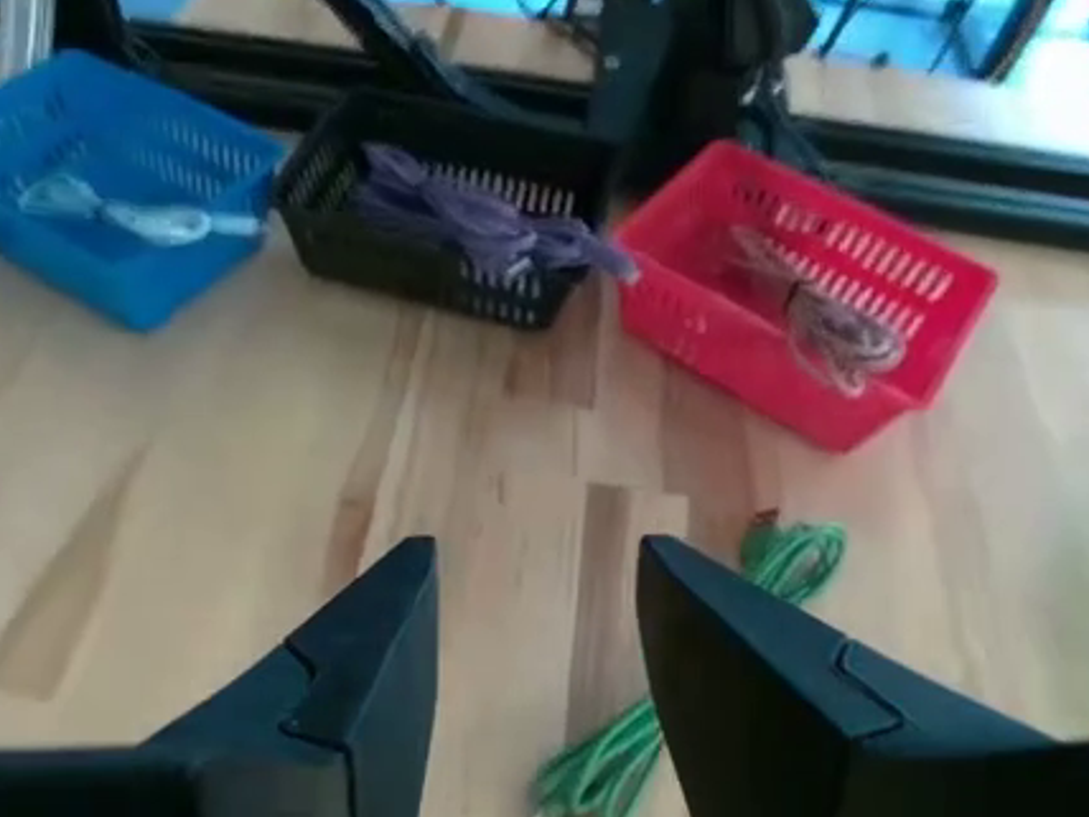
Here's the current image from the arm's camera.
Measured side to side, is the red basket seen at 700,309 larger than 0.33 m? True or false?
False.
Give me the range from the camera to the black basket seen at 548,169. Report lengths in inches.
Close to 17.7 in.
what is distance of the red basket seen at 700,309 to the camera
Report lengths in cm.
37.1 cm, roughly.
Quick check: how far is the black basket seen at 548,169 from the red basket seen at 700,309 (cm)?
Close to 13.3 cm.
